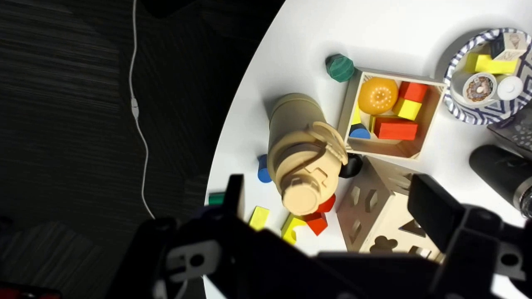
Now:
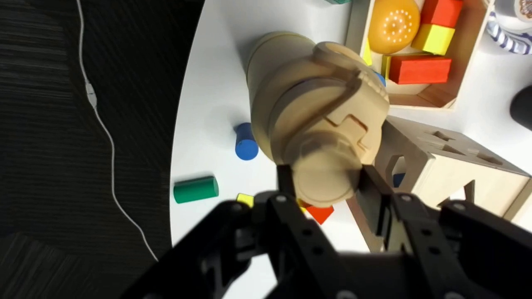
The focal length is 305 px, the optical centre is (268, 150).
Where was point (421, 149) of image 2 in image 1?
[387, 187]
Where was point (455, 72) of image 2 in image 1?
[420, 133]
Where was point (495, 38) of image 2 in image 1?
[451, 112]
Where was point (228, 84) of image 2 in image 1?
[256, 126]
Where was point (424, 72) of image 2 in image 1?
[397, 131]
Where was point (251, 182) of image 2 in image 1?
[266, 199]
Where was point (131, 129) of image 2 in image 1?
[164, 140]
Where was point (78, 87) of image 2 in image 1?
[125, 100]
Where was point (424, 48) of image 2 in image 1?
[399, 114]
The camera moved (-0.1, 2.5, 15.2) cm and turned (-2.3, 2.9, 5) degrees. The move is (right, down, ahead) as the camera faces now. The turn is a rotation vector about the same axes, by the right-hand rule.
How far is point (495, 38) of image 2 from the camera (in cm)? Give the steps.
Same point in image 1: (451, 112)
Lens distortion: small
Without the rotation = (451, 112) rotated by (2.3, -2.9, -5) degrees = (427, 86)
Parallax in x = 427 − 495 = -68 px
Pixels from centre = 427 − 268 = 159 px
Depth = (focal length × move right − pixels from centre × move ahead) ÷ parallax = (305 × (-0.1) − 159 × 15.2) ÷ (-68) = (-30.5 − 2416.8) ÷ (-68) = -2447.3 ÷ (-68) = 36.0 cm
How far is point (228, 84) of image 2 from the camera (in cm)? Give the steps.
Same point in image 1: (256, 126)
Lens distortion: small
Without the rotation = (256, 126) rotated by (2.3, -2.9, -5) degrees = (238, 115)
Parallax in y = 115 − 84 = 31 px
Pixels from centre = 115 − 150 = -35 px
Depth = (focal length × move down − pixels from centre × move ahead) ÷ parallax = (305 × 2.5 − (-35) × 15.2) ÷ 31 = (762.5 − (-532)) ÷ 31 = 1294.5 ÷ 31 = 41.8 cm
